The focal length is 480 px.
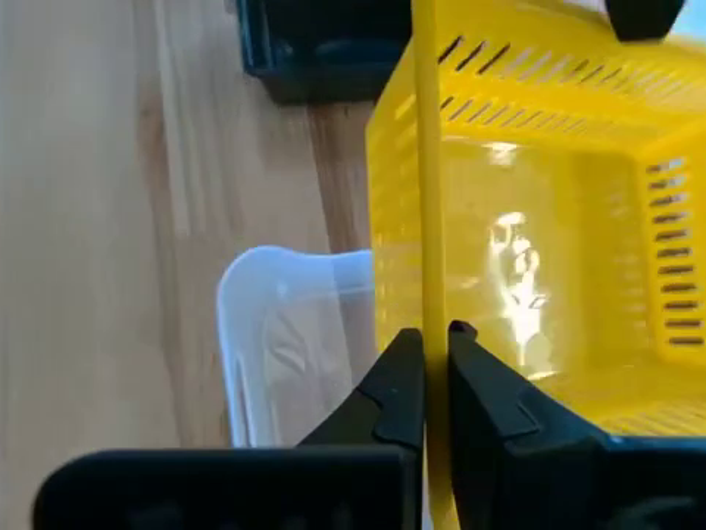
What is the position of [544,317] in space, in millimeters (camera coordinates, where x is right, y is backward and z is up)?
(87, -210, -24)

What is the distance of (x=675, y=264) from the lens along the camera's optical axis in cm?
22.5

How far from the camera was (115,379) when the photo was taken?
25.8 cm

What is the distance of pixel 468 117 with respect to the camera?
0.637 ft

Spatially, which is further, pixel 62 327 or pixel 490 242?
pixel 62 327

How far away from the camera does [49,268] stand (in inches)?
10.59

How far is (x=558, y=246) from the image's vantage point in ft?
0.705

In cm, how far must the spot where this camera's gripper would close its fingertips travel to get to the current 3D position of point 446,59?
10.7

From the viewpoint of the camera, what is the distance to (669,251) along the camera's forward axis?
0.226 m

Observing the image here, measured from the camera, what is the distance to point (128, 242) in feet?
0.909

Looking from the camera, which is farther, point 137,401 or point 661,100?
point 137,401

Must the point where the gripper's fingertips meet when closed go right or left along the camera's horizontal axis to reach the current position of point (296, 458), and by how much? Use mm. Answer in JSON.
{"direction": "left", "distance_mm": 22}

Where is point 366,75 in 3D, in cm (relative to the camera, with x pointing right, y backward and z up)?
(0.9, -28.9, 11.5)

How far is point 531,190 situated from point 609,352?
0.284 feet

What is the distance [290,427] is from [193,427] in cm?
5.1

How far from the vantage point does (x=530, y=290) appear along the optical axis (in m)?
0.208

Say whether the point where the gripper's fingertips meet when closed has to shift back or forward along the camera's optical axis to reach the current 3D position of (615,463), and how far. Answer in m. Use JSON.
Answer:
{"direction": "back", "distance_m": 0.072}

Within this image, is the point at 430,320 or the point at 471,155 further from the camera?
the point at 471,155

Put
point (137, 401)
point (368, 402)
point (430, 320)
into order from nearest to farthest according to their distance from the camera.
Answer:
1. point (368, 402)
2. point (430, 320)
3. point (137, 401)

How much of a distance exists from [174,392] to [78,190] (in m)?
0.129

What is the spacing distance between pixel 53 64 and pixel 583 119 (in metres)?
0.306

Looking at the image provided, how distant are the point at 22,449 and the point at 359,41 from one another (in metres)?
0.306

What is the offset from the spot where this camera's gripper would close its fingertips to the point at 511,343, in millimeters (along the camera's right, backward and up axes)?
(51, -95, -15)

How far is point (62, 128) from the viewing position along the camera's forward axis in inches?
11.45

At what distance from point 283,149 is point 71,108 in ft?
0.417

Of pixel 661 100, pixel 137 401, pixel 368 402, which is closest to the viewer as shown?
pixel 368 402

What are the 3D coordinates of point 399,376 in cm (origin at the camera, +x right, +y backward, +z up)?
(0.8, -7.8, -1.8)
